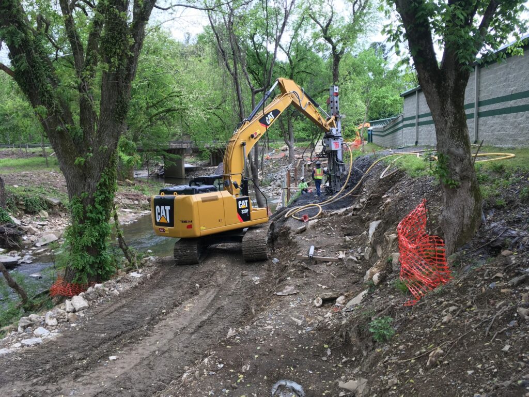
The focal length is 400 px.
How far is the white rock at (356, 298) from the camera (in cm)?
572.7
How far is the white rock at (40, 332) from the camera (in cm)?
679.7
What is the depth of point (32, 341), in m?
6.46
